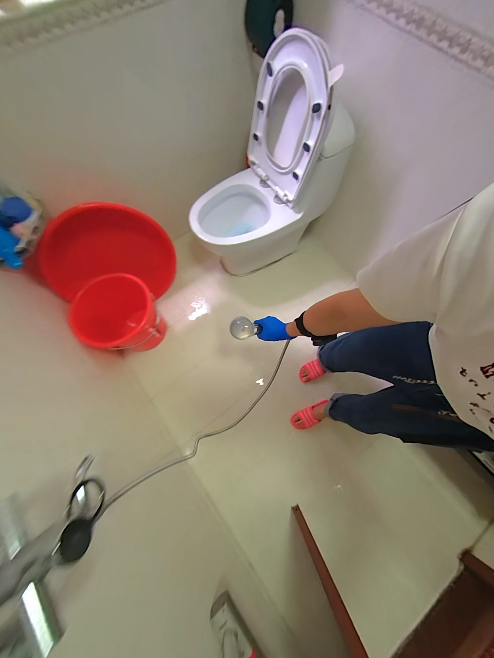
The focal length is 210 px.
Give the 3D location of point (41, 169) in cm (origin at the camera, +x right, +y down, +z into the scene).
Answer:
(-107.6, -83.9, 111.0)

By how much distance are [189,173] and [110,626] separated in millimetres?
1827

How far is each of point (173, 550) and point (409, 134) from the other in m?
1.766

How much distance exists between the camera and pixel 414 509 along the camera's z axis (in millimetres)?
1112

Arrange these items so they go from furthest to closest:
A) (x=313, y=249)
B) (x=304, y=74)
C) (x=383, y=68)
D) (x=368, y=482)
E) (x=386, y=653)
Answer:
(x=313, y=249) > (x=368, y=482) > (x=386, y=653) > (x=304, y=74) > (x=383, y=68)

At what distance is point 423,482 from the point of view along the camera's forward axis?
3.764ft

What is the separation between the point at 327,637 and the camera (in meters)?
0.916

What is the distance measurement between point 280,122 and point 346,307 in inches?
35.55

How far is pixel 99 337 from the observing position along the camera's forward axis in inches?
41.69

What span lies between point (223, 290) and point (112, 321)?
0.674m

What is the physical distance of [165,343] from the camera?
1.172 metres

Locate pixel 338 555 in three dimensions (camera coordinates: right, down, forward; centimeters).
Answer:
(43.7, 107.7, 100.5)

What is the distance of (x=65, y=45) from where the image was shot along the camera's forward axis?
69.0 cm

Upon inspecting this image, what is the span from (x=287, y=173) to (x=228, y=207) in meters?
0.321

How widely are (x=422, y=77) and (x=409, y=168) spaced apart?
0.353 meters

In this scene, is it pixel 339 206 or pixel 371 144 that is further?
pixel 339 206

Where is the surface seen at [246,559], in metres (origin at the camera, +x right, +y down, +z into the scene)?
(-0.004, 1.031, 0.944)

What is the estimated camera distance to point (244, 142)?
1158mm

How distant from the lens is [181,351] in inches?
45.88

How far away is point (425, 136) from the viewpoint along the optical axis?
0.766 metres

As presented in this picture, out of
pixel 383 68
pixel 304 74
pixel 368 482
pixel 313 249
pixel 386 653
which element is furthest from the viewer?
pixel 313 249
